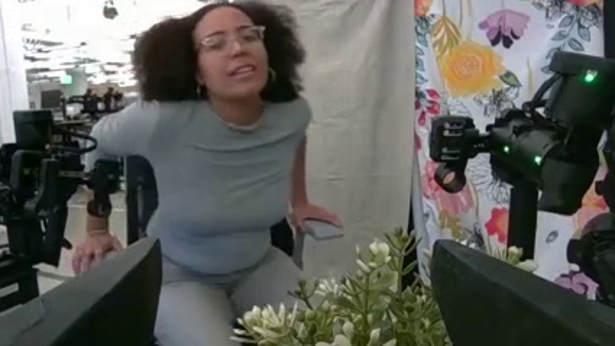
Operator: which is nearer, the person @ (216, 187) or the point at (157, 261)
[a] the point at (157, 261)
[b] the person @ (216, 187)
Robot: a
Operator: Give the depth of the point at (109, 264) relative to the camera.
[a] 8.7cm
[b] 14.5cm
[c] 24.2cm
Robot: a
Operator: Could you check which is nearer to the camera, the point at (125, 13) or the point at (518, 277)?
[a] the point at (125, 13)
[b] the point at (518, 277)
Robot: b
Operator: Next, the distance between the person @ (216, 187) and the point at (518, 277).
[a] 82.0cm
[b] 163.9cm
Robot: a
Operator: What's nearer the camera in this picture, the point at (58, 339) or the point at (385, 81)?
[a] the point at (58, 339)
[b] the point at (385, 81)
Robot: a
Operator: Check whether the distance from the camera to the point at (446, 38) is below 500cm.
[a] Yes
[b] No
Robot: a
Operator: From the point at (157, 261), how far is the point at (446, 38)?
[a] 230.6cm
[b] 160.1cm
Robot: a
